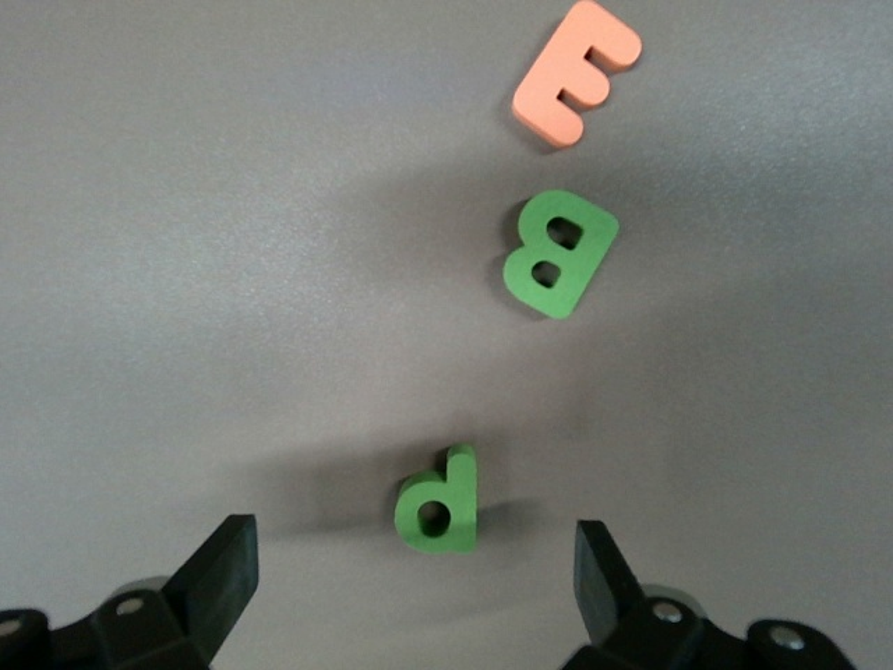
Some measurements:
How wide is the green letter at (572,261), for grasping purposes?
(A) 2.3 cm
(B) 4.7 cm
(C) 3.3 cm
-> (A) 2.3 cm
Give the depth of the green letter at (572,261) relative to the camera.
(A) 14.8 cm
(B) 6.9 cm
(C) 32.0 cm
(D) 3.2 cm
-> (A) 14.8 cm
